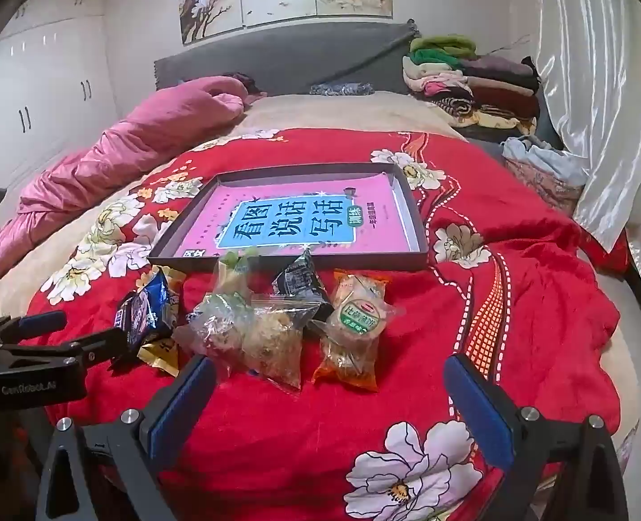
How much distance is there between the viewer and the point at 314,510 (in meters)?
0.135

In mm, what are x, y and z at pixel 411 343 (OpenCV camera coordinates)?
(70, 64, 198)

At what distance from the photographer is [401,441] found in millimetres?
146

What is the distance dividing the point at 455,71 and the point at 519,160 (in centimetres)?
70.9

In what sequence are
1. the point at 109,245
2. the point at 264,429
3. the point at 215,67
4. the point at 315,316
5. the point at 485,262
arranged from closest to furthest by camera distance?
the point at 264,429, the point at 315,316, the point at 485,262, the point at 109,245, the point at 215,67

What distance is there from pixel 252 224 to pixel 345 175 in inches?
6.65

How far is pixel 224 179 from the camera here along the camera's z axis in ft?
1.435

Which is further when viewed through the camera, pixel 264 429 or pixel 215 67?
pixel 215 67

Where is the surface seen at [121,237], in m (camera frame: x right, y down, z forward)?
(-0.332, -0.044, 0.370)

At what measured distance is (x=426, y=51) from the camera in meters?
1.284

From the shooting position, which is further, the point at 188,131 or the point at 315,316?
the point at 188,131

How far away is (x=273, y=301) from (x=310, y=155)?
1.358 feet

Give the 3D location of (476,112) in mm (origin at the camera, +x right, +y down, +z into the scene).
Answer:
(922, -910, 1282)

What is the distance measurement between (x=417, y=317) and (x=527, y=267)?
160 mm

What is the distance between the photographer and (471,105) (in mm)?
1272

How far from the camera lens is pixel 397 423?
155mm

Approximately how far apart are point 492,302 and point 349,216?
0.197 metres

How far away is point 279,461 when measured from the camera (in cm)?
14.6

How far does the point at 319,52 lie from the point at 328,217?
1.946 metres

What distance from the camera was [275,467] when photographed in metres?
0.144

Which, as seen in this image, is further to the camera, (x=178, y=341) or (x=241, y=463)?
(x=178, y=341)

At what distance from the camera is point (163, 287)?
0.695 feet

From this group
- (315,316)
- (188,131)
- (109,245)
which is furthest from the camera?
(188,131)
